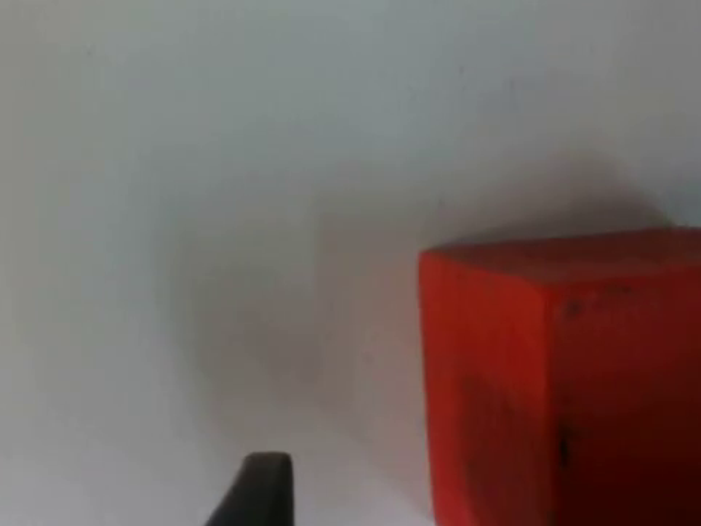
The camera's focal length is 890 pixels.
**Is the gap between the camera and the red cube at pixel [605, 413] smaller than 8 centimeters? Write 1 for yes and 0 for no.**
0

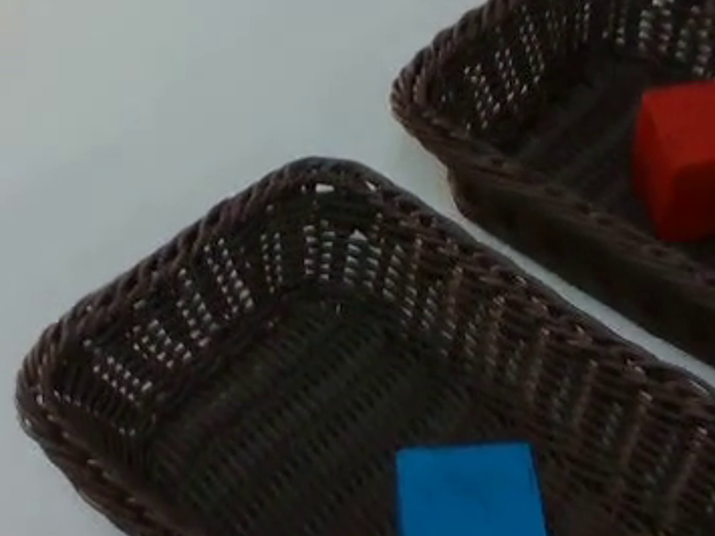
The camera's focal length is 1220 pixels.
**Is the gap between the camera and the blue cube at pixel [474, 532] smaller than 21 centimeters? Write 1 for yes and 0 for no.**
0

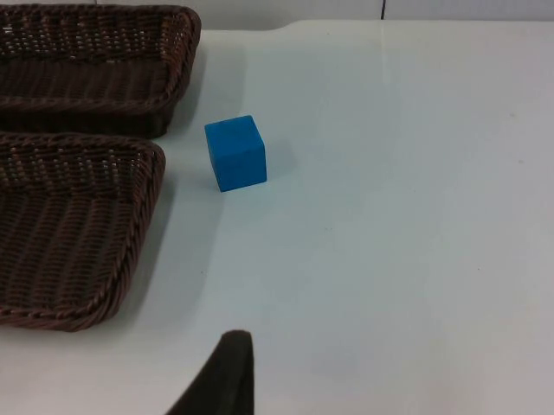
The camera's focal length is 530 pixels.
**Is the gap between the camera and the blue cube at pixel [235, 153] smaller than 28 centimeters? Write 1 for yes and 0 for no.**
0

